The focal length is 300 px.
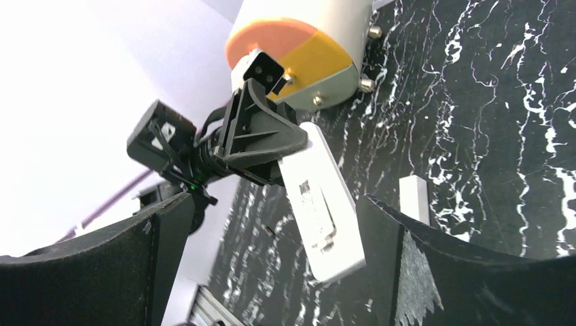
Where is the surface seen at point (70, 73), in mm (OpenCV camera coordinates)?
(-479, -204, 639)

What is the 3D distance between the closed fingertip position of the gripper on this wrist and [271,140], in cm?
12.4

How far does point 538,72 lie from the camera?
13.40 inches

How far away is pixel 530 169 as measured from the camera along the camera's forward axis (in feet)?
1.029

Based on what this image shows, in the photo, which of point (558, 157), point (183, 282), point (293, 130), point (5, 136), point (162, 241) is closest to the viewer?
point (162, 241)

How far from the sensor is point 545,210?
291 mm

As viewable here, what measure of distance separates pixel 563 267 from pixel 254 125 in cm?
26.7

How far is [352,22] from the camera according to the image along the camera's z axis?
0.482 metres

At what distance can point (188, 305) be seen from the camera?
0.788 meters

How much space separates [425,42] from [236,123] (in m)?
0.385

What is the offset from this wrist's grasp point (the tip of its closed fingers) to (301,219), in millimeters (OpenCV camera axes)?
(18, 23, 75)

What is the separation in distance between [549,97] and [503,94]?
0.047 meters

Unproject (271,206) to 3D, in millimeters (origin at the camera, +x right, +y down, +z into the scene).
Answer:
(-39, 93, 676)

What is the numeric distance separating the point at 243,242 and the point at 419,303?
2.188 feet

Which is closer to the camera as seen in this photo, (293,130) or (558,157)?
(293,130)

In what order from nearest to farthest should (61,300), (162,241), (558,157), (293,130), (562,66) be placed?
1. (61,300)
2. (162,241)
3. (293,130)
4. (558,157)
5. (562,66)

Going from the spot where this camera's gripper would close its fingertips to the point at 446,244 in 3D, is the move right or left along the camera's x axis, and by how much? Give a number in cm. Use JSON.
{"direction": "right", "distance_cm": 5.2}

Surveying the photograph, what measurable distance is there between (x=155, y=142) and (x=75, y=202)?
465 millimetres

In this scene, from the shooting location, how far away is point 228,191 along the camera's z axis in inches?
33.22

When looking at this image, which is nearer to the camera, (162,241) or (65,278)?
(65,278)

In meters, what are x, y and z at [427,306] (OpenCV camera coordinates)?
(0.037, 0.037, 0.078)

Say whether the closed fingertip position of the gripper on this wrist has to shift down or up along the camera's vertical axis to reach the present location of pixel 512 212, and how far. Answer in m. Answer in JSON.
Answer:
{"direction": "down", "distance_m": 0.032}

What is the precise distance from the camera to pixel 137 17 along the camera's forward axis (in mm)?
716

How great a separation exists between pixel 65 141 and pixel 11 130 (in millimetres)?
88

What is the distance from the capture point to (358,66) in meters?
0.491

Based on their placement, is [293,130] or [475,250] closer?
[475,250]

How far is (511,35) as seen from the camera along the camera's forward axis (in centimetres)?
38.0
